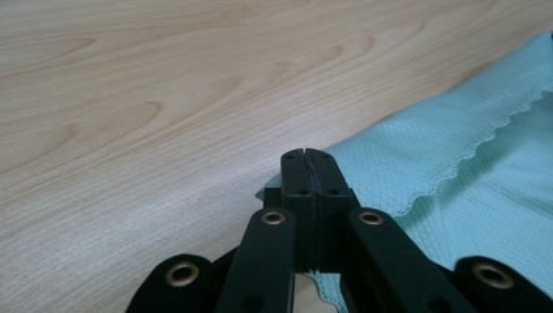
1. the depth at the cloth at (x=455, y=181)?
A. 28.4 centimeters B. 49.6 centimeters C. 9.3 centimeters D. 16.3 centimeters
D
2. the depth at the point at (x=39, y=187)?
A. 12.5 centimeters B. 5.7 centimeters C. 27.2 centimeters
A
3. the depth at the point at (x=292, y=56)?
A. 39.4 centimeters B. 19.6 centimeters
B
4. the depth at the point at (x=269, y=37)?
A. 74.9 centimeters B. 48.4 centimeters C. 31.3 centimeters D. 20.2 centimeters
D
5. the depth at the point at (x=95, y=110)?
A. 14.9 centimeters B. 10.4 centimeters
A
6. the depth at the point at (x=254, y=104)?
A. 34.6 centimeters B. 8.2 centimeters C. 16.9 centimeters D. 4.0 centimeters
C
